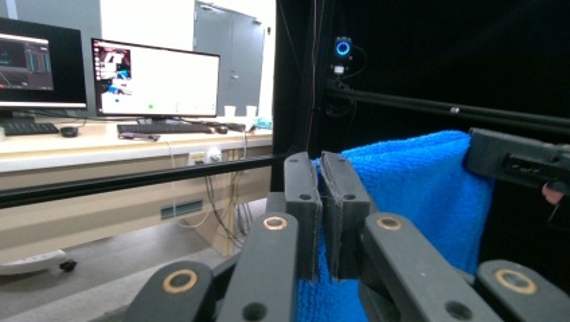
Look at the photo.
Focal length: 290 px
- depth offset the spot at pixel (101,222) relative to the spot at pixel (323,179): 1.1 meters.
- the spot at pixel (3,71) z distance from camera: 1.2 meters.
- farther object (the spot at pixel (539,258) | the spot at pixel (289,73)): The spot at pixel (289,73).
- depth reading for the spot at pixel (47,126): 1.2 meters.
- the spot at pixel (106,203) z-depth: 1.2 meters.
